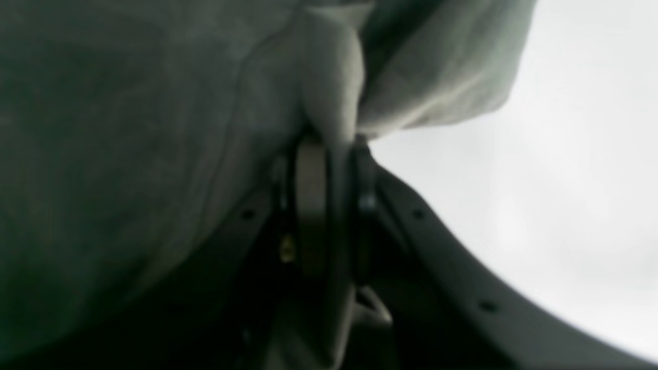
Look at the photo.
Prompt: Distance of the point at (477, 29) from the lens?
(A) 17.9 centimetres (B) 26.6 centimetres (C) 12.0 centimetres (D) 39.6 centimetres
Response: C

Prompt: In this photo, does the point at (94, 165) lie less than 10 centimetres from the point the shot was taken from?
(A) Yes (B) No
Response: B

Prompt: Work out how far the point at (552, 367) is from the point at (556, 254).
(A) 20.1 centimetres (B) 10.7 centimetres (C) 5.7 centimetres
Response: B

